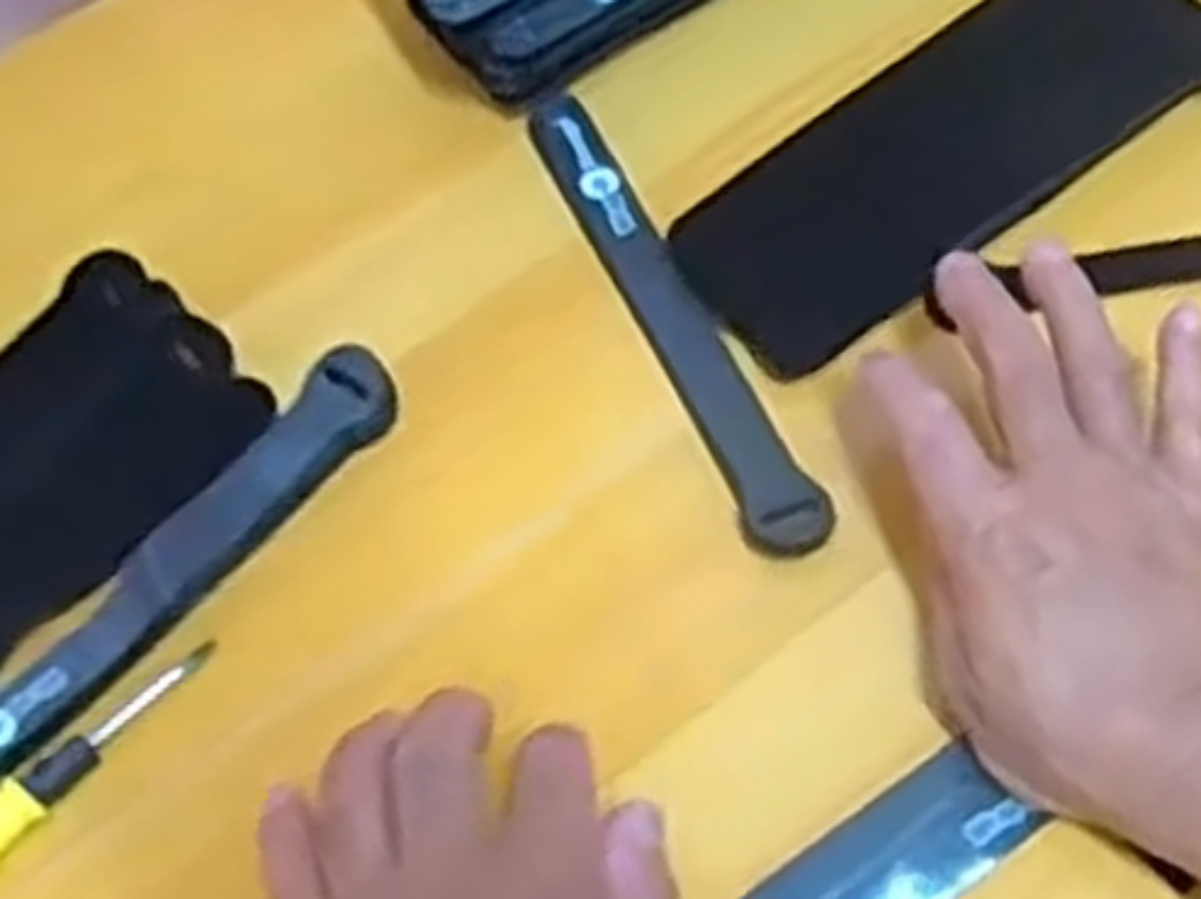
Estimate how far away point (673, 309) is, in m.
0.585
